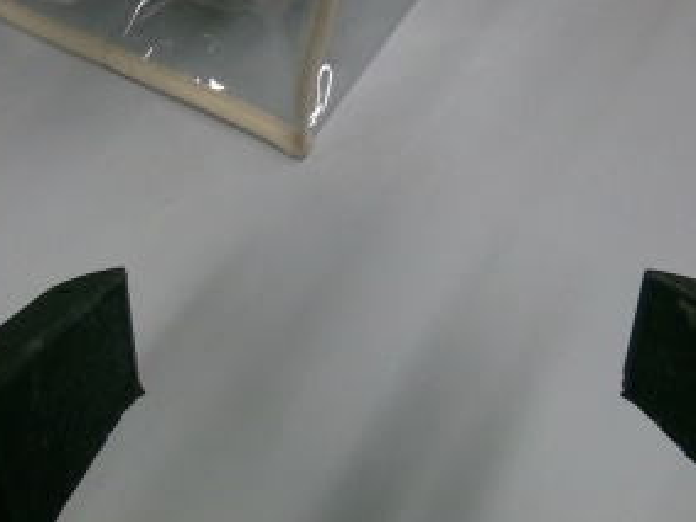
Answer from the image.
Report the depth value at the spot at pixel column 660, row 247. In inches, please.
around 8.8in

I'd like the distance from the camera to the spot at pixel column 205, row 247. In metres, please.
around 0.221m

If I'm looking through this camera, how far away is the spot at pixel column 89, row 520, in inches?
around 7.1in

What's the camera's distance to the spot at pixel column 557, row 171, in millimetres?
around 239mm

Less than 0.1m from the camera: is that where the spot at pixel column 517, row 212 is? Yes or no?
no

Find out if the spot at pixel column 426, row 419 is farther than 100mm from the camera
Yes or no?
yes

